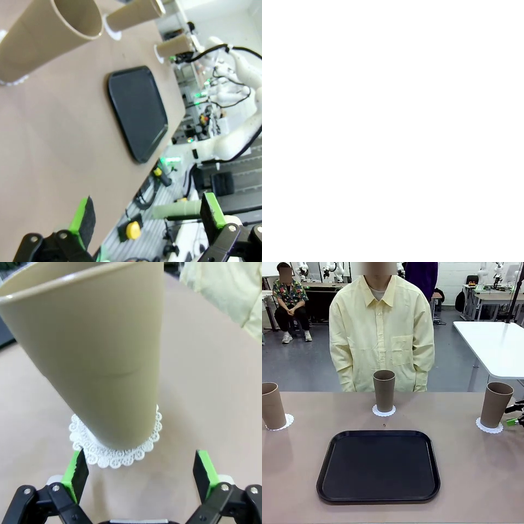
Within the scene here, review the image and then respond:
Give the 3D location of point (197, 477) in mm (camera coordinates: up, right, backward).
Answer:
(-56, 44, -118)

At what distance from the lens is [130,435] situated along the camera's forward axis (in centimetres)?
15.4

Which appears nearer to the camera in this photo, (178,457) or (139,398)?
(139,398)

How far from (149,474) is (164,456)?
22mm

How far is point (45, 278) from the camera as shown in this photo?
106 mm

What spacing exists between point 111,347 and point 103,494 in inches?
5.32

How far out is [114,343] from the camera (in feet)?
0.26

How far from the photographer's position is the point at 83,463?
128 mm

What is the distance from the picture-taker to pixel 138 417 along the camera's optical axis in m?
0.14

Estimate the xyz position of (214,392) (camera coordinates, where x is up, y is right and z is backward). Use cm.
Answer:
(0.1, 9.2, -20.6)

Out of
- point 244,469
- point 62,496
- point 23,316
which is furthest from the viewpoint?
point 244,469

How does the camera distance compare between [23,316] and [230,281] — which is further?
[230,281]

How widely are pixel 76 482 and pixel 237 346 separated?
0.26 metres

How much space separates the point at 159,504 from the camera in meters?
0.15

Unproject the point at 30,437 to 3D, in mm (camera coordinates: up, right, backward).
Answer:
(-51, -116, -205)

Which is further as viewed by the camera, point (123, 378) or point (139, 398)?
point (139, 398)

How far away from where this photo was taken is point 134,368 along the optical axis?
0.10 m

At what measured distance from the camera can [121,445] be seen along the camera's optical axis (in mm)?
168

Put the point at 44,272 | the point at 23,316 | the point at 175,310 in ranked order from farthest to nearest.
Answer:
the point at 175,310
the point at 44,272
the point at 23,316

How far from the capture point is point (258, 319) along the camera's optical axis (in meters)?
0.43

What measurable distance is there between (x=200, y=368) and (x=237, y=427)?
0.09m

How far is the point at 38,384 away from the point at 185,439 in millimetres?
206

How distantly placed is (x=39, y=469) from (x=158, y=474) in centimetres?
12.0
